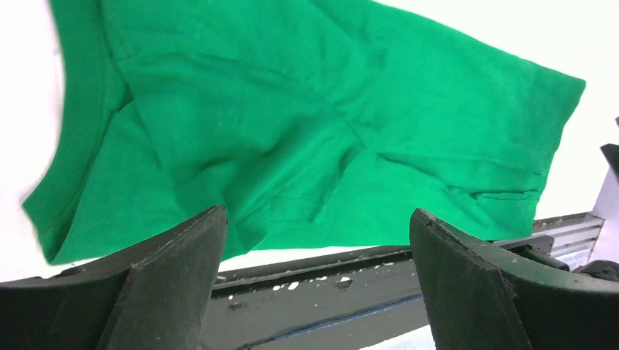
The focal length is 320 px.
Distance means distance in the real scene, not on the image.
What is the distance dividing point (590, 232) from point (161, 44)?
0.841 m

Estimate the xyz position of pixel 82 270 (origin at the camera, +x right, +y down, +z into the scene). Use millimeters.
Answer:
(-57, 23, 76)

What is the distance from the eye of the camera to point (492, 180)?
42.6 cm

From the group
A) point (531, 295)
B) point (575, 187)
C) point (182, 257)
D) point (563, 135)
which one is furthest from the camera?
point (575, 187)

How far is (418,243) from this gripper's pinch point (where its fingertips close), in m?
0.048

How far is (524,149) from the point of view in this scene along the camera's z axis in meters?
0.443

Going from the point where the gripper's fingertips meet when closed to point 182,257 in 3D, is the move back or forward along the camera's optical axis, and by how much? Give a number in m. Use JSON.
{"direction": "back", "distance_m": 0.046}

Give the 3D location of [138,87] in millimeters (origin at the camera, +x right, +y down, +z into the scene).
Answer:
(-112, -56, 199)

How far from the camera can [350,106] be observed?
282 millimetres

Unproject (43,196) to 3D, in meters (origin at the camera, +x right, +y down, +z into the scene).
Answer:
(-0.171, 0.014, 0.197)

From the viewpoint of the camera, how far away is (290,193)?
0.909 ft

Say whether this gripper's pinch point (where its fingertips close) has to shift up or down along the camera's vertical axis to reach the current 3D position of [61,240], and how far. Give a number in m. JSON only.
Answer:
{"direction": "down", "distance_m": 0.024}

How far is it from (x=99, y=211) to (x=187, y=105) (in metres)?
0.091

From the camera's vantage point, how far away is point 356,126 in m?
0.291

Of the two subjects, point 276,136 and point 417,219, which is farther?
point 276,136

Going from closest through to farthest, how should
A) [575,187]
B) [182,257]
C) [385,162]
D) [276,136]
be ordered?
1. [182,257]
2. [276,136]
3. [385,162]
4. [575,187]

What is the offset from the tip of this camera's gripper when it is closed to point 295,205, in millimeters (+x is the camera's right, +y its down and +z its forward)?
(-17, 8, 134)

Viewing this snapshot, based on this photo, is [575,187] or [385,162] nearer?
[385,162]

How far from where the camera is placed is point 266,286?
301 mm

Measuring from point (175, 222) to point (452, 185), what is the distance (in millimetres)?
314

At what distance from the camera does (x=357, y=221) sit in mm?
326

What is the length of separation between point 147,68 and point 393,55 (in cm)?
20.5

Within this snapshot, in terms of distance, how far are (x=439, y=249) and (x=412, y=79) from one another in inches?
9.28

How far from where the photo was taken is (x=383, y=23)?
273 mm

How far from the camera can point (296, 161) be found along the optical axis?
265mm

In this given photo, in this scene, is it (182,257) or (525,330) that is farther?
(182,257)

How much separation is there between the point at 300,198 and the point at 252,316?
4.95 inches
